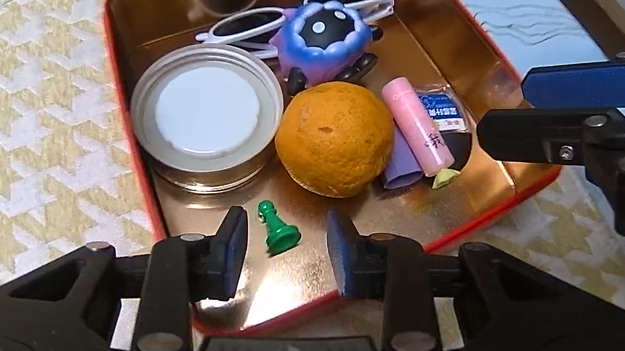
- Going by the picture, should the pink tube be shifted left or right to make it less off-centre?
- left
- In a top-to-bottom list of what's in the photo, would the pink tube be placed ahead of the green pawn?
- yes
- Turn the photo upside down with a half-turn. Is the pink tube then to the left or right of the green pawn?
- left
